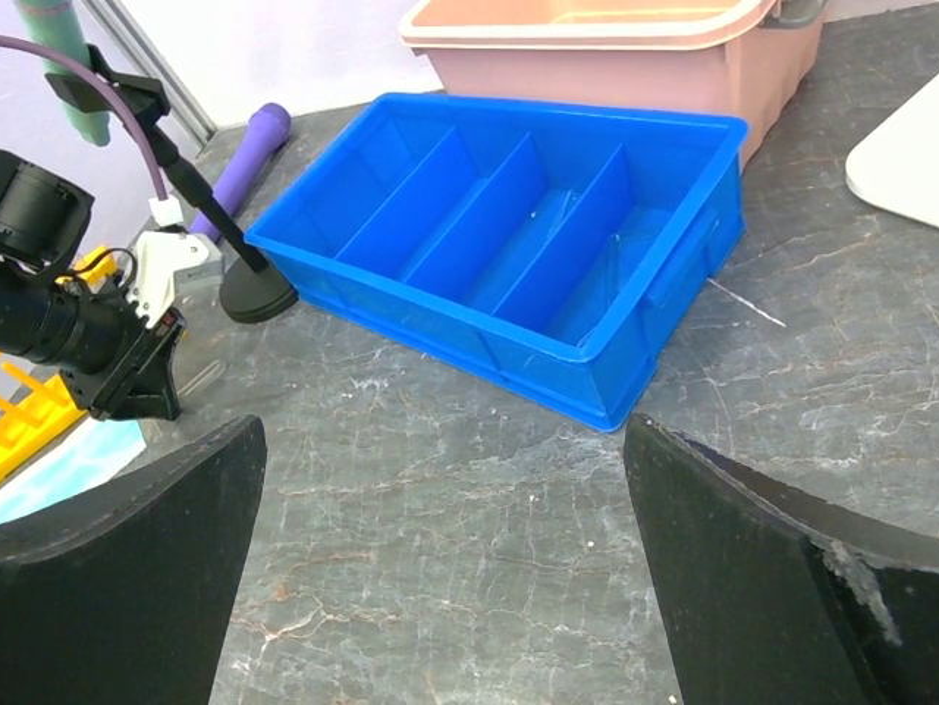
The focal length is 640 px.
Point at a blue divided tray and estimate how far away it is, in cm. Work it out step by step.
Location: (511, 231)
Edge pixels: (440, 358), (550, 105)
Span in pixels = sqrt((550 - 440)**2 + (358 - 105)**2) = 276 px
Actual span ~ 20.5 cm
Depth = focal length * actual span / span in pixels = 640 * 20.5 / 276 = 47.5 cm
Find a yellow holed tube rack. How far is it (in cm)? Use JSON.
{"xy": [31, 419], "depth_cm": 61.8}
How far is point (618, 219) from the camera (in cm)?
47.6
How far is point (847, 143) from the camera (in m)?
0.456
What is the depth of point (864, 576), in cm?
6.4
